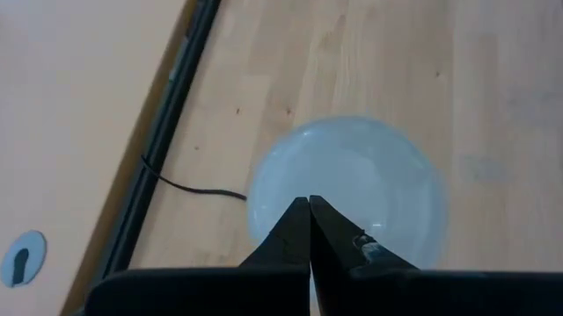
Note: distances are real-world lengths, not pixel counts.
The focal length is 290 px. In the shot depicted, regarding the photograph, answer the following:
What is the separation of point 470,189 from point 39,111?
69.8 centimetres

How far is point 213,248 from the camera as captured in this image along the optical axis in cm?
33.7

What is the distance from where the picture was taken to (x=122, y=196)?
40.9cm

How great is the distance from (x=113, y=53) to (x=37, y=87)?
18.2 cm

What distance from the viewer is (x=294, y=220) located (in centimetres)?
8.2

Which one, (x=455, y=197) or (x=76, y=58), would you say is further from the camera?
(x=76, y=58)

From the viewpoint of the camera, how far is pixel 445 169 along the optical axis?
11.75 inches

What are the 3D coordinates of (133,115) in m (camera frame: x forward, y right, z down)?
(0.451, -0.239, -0.073)

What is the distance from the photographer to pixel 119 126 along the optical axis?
17.80 inches

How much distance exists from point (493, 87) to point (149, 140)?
459 mm

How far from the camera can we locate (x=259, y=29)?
449mm

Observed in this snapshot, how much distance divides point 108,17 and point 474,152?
681mm

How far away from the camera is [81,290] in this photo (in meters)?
0.367

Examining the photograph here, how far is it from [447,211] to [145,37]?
0.550 metres

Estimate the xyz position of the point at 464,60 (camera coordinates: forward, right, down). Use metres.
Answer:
(0.337, 0.216, -0.121)

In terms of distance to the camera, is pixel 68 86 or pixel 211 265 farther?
pixel 68 86

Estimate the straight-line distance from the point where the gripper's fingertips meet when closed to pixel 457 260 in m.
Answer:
0.231

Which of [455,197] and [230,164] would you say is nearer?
[455,197]

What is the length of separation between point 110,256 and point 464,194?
0.432 metres

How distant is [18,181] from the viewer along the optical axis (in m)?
0.474

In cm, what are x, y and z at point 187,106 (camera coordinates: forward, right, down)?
(43.3, -14.6, -8.3)

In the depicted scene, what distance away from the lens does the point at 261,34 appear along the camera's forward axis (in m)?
0.444

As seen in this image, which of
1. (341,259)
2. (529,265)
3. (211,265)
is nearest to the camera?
(341,259)

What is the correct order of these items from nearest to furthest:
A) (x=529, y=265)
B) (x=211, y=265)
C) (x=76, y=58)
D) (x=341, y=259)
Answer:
(x=341, y=259) < (x=529, y=265) < (x=211, y=265) < (x=76, y=58)

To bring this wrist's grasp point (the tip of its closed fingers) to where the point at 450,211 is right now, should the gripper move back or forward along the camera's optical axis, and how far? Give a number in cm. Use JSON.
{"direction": "forward", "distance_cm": 17.3}

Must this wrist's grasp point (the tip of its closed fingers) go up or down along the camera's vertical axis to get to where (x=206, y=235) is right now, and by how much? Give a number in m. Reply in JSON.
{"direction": "down", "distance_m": 0.072}

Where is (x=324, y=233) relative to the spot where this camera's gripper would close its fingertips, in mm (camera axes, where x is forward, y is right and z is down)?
(-32, 1, 1)
